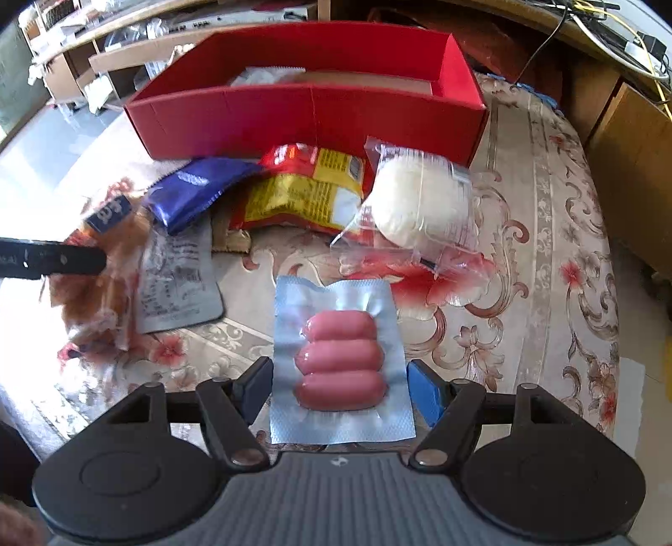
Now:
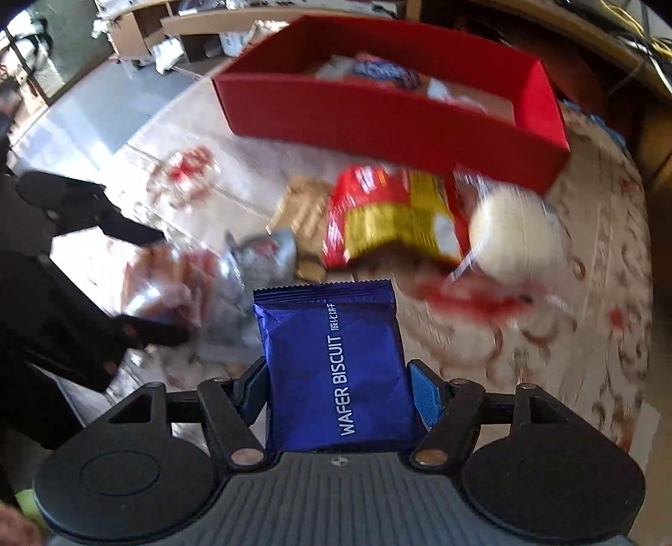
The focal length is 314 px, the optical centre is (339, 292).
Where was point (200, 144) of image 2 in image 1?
[123, 175]
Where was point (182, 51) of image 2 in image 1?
[111, 88]
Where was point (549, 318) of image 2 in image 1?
[496, 289]
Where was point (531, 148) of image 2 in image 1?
[445, 115]
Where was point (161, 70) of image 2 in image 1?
[94, 110]
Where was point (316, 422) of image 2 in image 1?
hidden
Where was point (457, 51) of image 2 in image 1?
[367, 42]
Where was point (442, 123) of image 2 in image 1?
[347, 108]
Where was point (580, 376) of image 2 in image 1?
[542, 343]
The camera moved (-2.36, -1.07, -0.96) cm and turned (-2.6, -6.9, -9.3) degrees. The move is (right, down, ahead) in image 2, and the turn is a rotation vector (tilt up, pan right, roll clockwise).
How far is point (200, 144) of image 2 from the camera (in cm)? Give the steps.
Same point in image 1: (123, 175)
Lens distortion: too large to triangulate
Estimated depth ≈ 26.6 cm
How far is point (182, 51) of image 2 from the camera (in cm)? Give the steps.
Same point in image 1: (111, 88)
Lens distortion: too large to triangulate
Estimated depth ≈ 64.3 cm
